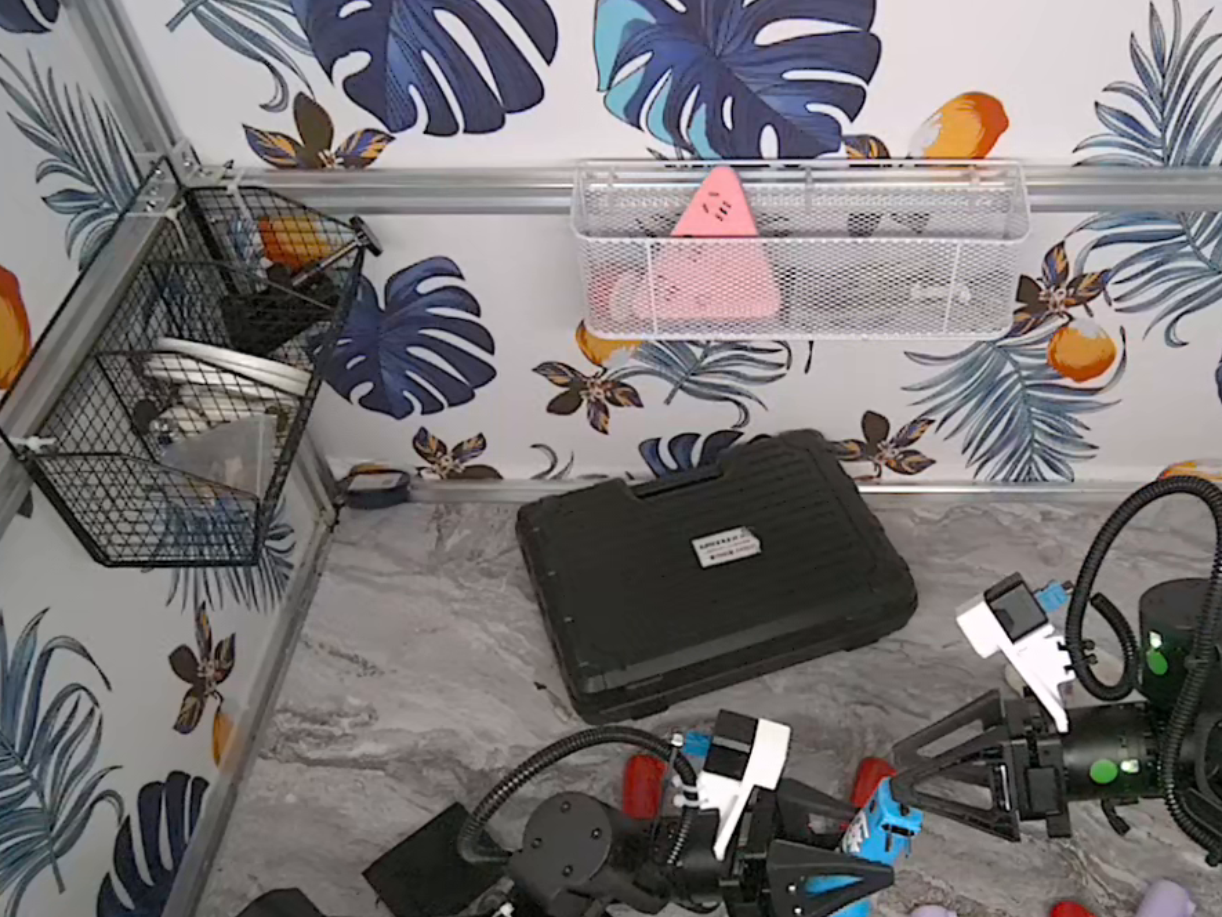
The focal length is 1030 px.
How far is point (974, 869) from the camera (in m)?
0.940
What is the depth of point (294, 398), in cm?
82.4
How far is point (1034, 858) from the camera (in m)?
0.950
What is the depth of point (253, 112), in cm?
91.1
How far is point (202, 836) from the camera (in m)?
1.011
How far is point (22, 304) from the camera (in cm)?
76.8
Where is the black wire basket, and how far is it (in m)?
(156, 423), 0.853 m
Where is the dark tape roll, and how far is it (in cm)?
(377, 486), 123.1 cm
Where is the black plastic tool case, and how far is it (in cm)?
(660, 586), 106.8 cm
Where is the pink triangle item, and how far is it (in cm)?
(714, 268), 91.2 cm
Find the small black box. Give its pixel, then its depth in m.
(398, 876), 0.897 m
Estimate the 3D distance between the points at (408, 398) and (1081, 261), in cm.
75.3
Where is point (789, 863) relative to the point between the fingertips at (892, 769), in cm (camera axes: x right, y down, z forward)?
-6.7, 5.2, -3.0
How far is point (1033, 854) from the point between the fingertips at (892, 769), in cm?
36.1
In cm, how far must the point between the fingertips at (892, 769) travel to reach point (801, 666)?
43.0
